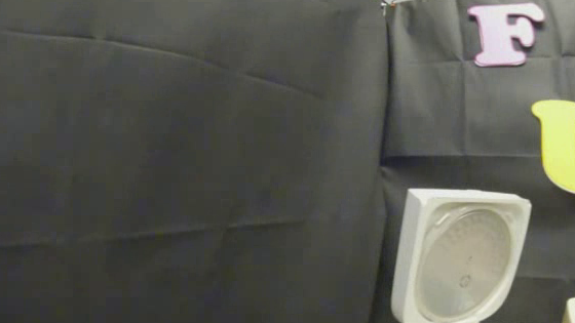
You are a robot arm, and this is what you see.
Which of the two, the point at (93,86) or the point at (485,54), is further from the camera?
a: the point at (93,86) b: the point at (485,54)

b: the point at (485,54)

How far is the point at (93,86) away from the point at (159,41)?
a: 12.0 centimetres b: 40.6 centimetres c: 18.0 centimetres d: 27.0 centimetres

c: 18.0 centimetres

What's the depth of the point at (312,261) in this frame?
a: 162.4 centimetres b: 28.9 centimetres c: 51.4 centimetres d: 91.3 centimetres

d: 91.3 centimetres

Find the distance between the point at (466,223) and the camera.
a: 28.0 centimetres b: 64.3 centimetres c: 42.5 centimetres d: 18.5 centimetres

c: 42.5 centimetres

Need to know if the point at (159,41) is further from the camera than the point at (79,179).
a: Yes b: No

a: Yes

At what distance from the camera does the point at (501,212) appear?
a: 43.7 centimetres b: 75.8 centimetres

a: 43.7 centimetres

